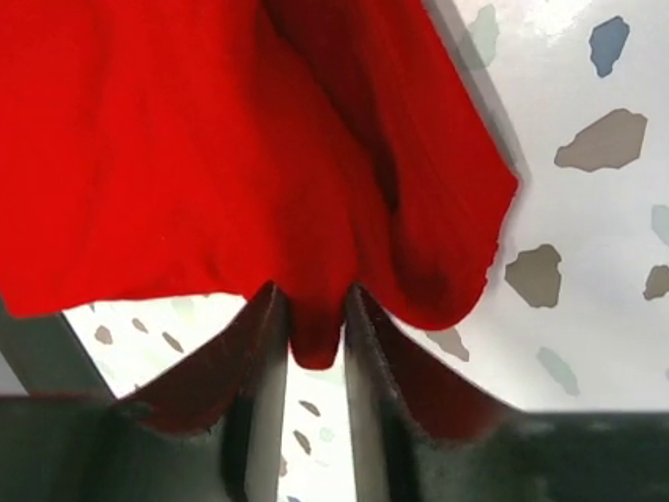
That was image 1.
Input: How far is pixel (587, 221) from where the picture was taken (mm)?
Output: Approximately 145 mm.
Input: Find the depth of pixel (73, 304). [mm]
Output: Approximately 233 mm.
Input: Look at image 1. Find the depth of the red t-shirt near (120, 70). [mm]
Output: Approximately 171 mm.
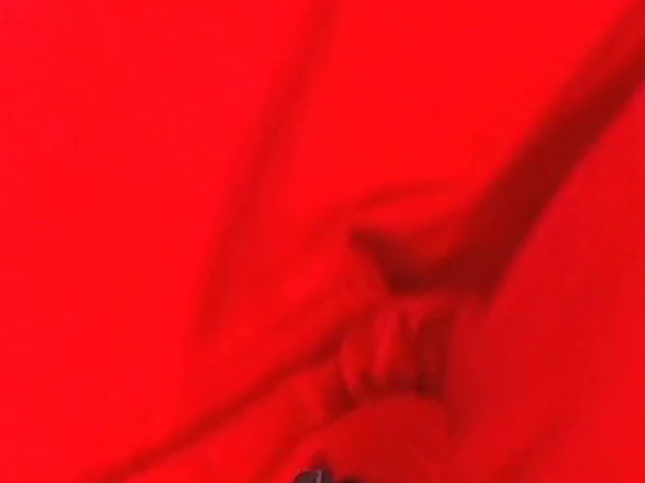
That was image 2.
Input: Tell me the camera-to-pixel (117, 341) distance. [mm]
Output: Approximately 181 mm.
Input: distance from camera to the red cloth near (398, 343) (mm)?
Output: Approximately 172 mm.
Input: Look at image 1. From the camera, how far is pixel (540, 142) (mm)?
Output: Approximately 141 mm.
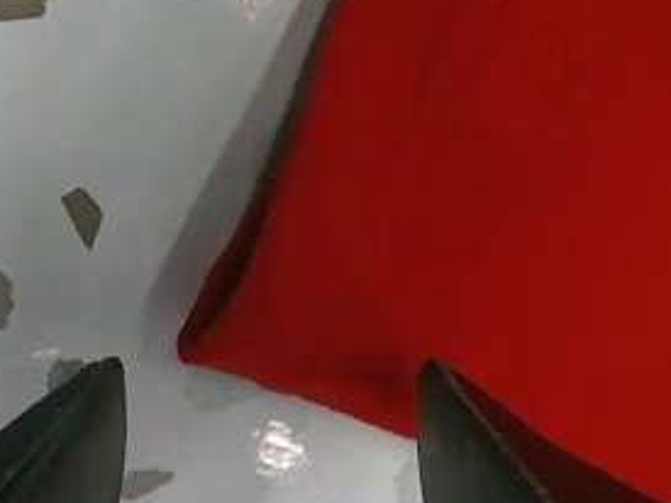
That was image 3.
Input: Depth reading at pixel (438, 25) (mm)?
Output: Approximately 150 mm.
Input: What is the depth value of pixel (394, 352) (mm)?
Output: Approximately 170 mm.
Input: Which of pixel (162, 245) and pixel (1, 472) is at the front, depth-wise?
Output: Pixel (1, 472).
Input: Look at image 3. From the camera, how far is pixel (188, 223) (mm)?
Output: Approximately 156 mm.
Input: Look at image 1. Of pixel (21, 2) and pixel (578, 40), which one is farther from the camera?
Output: Pixel (21, 2).
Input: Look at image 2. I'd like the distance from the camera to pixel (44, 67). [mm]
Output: Approximately 173 mm.
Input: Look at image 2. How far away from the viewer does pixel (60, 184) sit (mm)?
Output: Approximately 178 mm.
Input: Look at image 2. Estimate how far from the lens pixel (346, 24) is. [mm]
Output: Approximately 165 mm.
